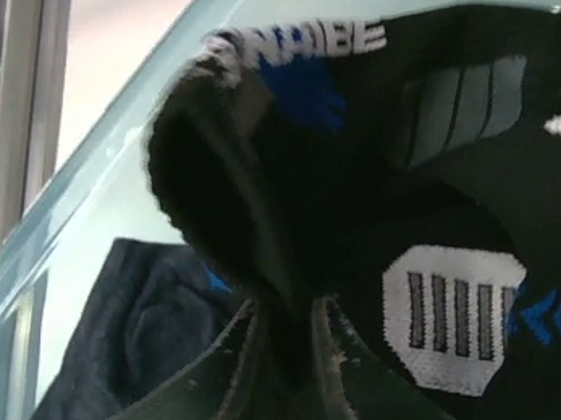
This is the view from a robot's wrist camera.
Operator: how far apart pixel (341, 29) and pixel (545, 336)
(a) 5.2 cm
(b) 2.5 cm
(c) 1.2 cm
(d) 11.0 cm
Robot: (d)
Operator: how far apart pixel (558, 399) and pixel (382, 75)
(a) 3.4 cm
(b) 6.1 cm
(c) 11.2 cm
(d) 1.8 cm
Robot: (c)
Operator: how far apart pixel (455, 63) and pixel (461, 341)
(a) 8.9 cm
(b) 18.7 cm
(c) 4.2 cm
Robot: (a)
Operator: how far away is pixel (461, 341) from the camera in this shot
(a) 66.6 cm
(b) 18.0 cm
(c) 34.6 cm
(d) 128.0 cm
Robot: (b)
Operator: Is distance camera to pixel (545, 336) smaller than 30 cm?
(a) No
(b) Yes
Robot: (b)
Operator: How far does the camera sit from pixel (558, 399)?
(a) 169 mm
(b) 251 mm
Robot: (a)
